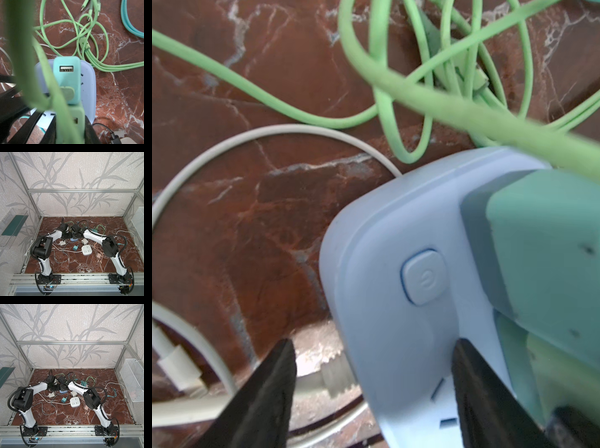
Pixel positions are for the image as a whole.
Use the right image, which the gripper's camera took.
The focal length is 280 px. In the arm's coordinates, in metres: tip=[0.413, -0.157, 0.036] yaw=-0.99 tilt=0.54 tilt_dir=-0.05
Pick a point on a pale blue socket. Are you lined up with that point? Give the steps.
Pale blue socket: at (391, 249)
Where the gripper would land: (371, 358)
Offset right in the image: about 0.003 m
Offset up in the image: about 0.035 m
Image right, in the arm's axes = (cos(yaw), sin(yaw)) = (cos(-0.99), sin(-0.99)) = (0.549, -0.836)
Image up, in the arm's axes = (-sin(yaw), cos(yaw)) = (0.836, 0.549)
Move = offset right * image right + offset up * image up = 0.003 * (0.549, -0.836) + 0.035 * (0.836, 0.549) = (0.031, 0.017) m
Goal = tip + move = (0.413, -0.157) + (0.031, 0.017) = (0.444, -0.140) m
Distance to move = sqrt(0.031^2 + 0.017^2) = 0.035 m
Lined up (within 0.02 m)? 0.035 >= 0.02, so no
